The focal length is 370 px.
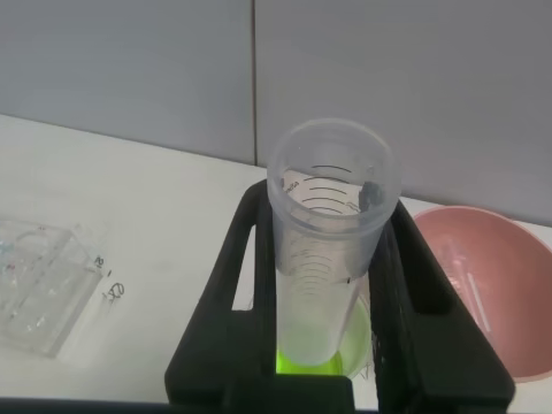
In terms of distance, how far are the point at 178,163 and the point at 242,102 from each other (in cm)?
11.9

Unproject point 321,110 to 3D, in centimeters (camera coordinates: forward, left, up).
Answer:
(37.5, -4.6, 9.6)

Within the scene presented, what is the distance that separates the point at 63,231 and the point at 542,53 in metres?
0.462

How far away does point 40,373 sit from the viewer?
306 millimetres

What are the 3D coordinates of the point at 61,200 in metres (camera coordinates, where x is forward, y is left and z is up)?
(0.418, 0.236, 0.007)

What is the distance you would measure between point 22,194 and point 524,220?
0.567 metres

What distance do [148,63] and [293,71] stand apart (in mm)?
152

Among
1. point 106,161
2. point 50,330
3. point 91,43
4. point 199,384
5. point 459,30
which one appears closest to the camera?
point 199,384

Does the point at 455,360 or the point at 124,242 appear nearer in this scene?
the point at 455,360

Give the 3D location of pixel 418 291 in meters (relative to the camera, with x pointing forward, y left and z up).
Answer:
(0.085, -0.033, -0.019)

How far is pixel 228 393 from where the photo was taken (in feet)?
0.207

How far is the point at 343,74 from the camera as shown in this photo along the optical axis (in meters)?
0.338

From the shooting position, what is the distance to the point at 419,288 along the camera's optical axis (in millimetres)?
85

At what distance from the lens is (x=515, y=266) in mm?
325

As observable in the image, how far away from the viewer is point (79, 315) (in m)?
0.337

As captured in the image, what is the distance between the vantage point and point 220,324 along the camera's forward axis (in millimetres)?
76

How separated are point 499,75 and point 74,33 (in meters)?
0.399

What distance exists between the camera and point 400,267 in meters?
0.090

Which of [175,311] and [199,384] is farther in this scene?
[175,311]

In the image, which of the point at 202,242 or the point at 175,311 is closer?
the point at 175,311

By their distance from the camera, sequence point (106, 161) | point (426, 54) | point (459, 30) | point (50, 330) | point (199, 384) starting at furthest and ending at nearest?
point (106, 161)
point (50, 330)
point (426, 54)
point (459, 30)
point (199, 384)

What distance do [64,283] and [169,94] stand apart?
0.710ft

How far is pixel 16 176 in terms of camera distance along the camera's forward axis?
1.446 feet
